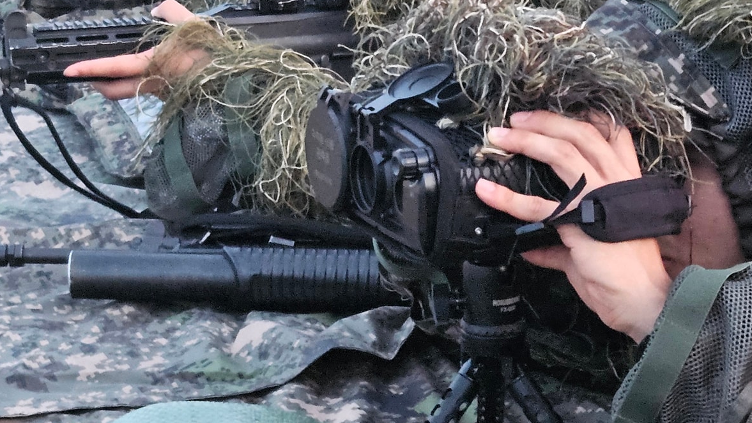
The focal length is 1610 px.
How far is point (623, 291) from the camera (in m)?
1.344
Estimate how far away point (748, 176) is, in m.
1.390
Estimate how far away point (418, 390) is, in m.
1.699
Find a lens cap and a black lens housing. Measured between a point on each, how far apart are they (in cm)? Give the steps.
Lens cap: pixel (410, 85), depth ≈ 132.3 cm
Black lens housing: pixel (416, 174), depth ≈ 124.9 cm
Difference across the image ≈ 7.4 cm
Depth difference = 132.3 - 124.9 = 7.4 cm
Total distance = √(difference across the image² + depth difference²) = √(7.4² + 7.4²) = 10.5 cm
